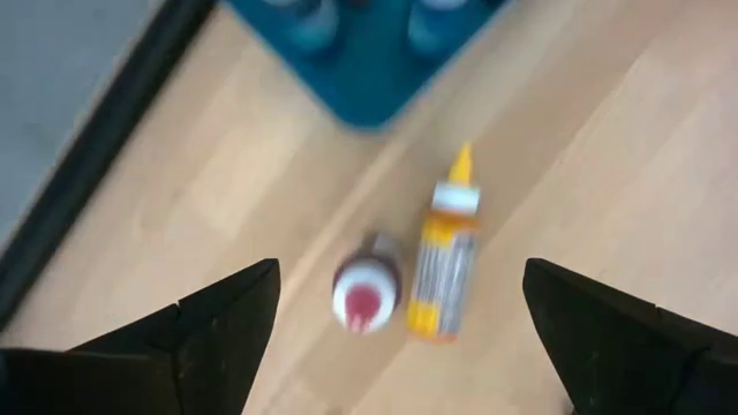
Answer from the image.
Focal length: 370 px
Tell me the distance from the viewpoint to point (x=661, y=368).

6.2cm

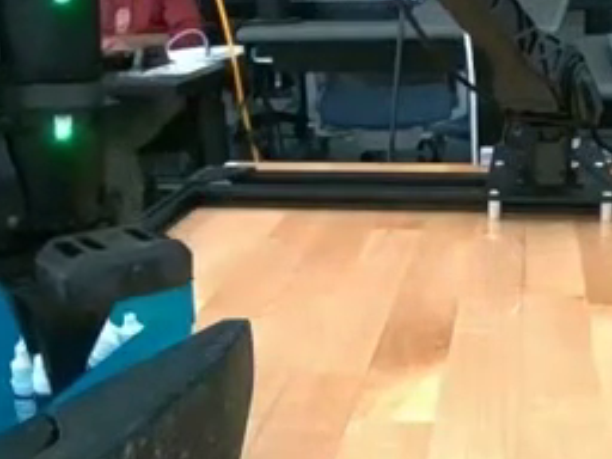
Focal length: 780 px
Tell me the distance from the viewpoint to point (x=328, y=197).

79.8cm

